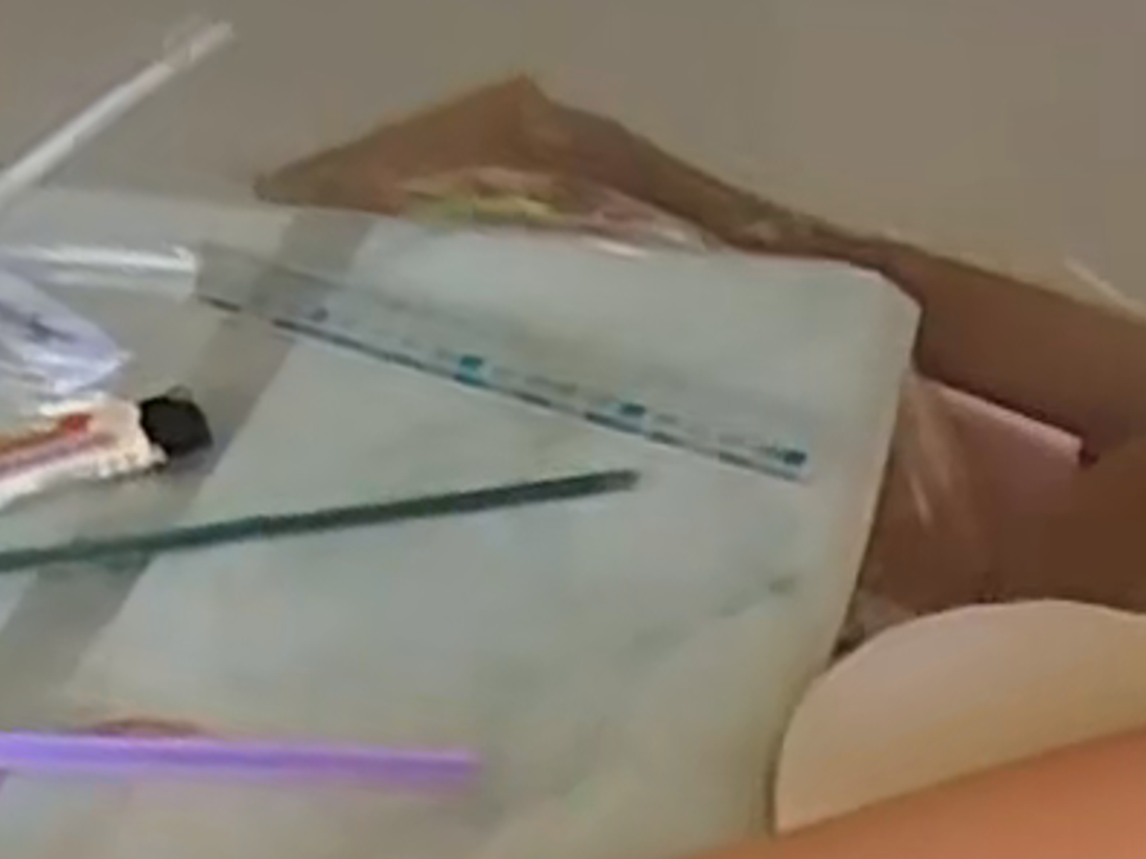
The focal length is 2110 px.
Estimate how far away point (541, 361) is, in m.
0.57
